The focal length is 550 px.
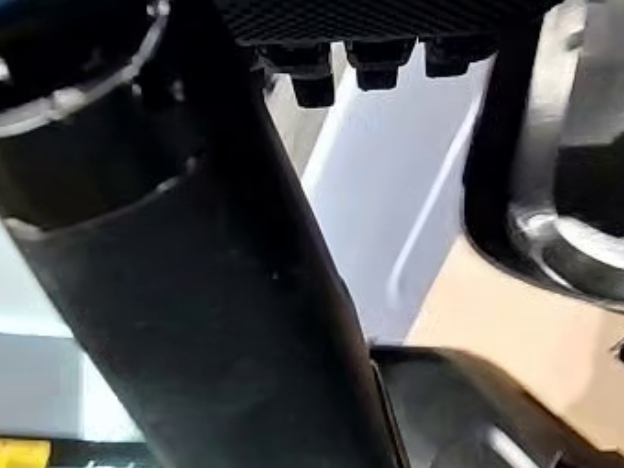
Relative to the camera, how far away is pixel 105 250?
0.06m

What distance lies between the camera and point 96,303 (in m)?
0.06

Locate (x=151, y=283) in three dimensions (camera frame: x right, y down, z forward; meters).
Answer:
(-0.018, 0.006, 0.063)

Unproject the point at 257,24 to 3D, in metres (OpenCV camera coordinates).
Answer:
(-0.007, -0.026, 0.070)

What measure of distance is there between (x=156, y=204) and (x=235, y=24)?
0.03 metres

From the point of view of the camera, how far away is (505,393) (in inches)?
10.39

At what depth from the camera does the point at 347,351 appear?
0.08 metres

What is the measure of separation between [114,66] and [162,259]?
0.068 feet

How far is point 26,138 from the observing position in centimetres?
5.3

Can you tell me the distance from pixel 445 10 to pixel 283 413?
0.182ft

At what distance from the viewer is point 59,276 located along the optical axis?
0.201ft

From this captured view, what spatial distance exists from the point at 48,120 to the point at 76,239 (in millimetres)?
13

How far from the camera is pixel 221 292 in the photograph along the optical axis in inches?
2.57

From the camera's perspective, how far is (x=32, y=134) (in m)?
0.05

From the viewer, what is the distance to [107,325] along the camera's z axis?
65mm

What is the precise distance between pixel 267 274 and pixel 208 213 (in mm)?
11

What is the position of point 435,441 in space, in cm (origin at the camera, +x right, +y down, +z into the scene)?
(6.4, 10.7, 28.6)

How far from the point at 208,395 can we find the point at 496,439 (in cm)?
22.3
